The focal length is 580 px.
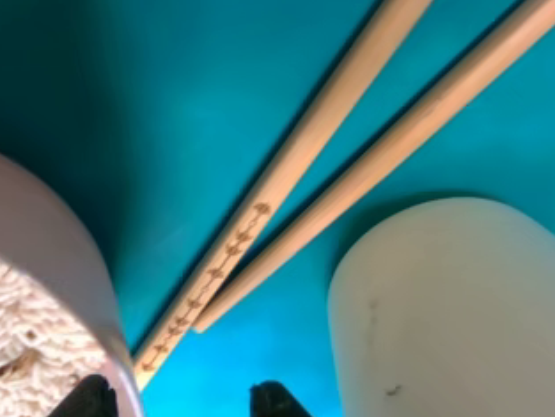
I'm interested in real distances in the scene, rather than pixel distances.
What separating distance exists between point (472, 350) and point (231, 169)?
63mm

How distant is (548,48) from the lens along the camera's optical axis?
0.13 m

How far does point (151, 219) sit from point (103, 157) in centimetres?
2.0

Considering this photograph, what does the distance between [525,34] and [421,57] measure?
0.02 meters

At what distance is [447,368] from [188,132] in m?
0.07

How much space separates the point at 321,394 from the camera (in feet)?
0.61

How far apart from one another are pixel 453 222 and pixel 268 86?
0.05 m

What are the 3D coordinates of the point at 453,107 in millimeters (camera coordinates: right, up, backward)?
(37, 22, -132)

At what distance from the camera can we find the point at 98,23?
0.367 ft

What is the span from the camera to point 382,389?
0.11 m

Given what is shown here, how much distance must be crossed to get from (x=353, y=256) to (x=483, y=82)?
49 mm

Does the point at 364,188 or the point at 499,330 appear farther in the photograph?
the point at 364,188

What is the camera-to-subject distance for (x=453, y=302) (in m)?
0.12

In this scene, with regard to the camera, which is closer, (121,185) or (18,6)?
(18,6)

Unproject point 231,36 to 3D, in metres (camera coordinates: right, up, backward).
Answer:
(-0.010, 0.035, -0.118)

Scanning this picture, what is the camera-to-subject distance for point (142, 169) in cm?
13.1

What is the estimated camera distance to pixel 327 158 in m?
0.14

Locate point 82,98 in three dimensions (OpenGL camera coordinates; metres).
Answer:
(-0.042, 0.024, -0.119)

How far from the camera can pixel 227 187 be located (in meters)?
0.14

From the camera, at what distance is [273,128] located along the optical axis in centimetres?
13.1

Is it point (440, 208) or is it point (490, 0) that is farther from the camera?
point (440, 208)
